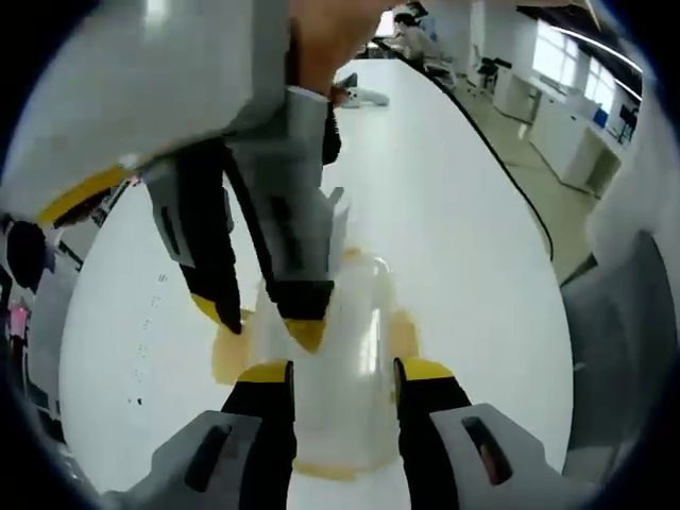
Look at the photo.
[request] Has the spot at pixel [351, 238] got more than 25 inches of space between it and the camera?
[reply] no
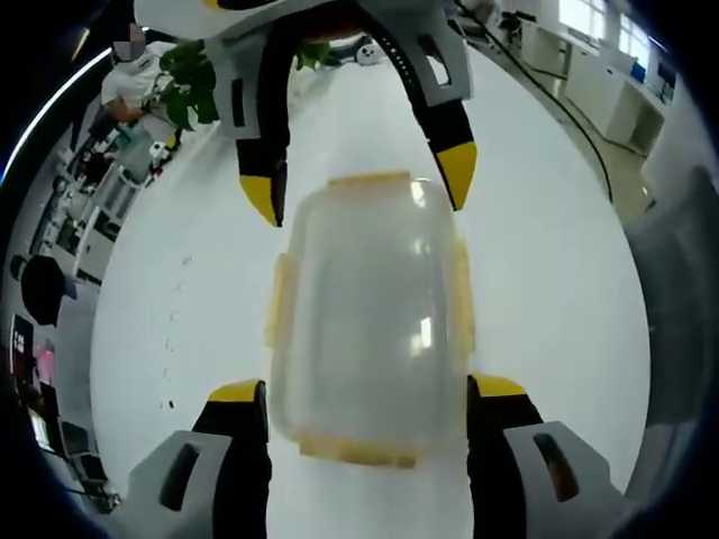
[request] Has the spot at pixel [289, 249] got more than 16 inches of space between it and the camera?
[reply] no
